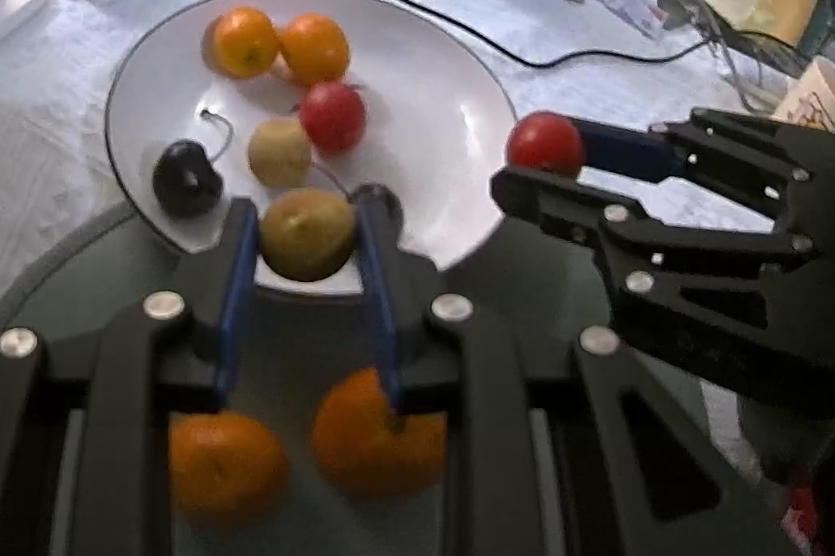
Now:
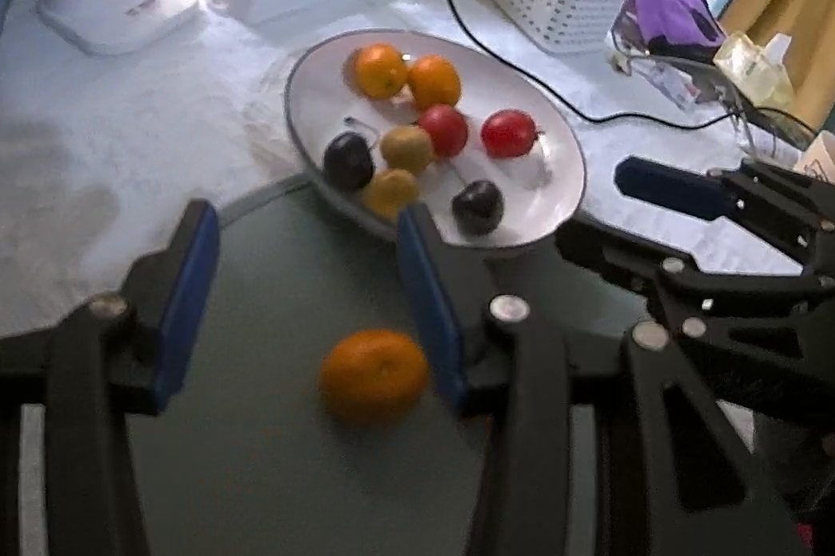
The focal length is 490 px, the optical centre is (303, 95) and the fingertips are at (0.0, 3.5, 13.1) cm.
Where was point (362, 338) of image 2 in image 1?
[199, 424]
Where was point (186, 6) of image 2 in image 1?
out of view
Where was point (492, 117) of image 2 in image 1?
[389, 86]
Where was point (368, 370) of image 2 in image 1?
[198, 476]
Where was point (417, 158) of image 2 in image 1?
[290, 161]
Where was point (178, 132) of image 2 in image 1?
[11, 154]
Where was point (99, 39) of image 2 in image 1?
out of view
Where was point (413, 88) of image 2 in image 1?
[289, 59]
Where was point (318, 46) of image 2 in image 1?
[164, 23]
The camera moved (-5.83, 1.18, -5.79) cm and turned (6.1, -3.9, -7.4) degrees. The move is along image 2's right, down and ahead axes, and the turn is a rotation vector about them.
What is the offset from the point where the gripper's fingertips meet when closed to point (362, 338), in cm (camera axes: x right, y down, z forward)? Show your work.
Match in image 1: (199, 424)
Lens distortion: too large to triangulate
Depth ≈ 15.8 cm
Right of the camera ≈ 2.1 cm
Down from the camera ≈ 8.7 cm
Offset = (right, down, depth) - fingertips = (2.1, 8.7, 15.8) - (0.0, 3.5, 13.1) = (2.1, 5.2, 2.7) cm
Would closing now pinch that exact spot? no
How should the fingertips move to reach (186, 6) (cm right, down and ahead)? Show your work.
Match in image 1: out of view, so can't triangulate
Depth ≈ 33.8 cm
Right of the camera ≈ -8.3 cm
Down from the camera ≈ -6.3 cm
Offset = (right, down, depth) - fingertips = (-8.3, -6.3, 33.8) - (0.0, 3.5, 13.1) = (-8.3, -9.8, 20.7) cm
Would closing now pinch that exact spot? no
